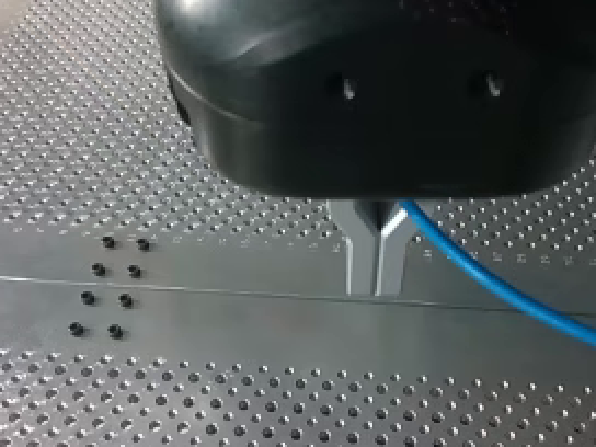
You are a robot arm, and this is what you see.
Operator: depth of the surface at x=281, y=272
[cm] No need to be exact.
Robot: 56
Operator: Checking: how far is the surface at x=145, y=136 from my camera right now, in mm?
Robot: 679
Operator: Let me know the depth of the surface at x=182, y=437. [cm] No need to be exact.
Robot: 46
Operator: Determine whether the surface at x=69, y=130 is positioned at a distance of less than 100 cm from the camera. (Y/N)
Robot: Y
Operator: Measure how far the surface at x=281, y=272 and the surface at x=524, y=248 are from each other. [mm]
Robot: 213
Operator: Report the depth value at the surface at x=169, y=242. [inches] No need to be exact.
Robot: 23
